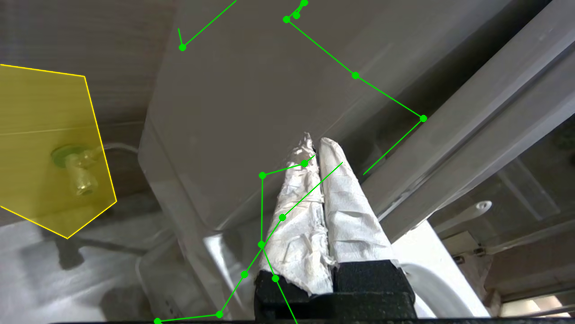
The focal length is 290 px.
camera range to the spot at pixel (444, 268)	509 mm
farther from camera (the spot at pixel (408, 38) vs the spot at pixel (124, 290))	The spot at pixel (124, 290)
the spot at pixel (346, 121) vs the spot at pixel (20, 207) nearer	The spot at pixel (346, 121)
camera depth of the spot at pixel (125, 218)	667 mm
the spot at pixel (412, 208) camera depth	182 mm
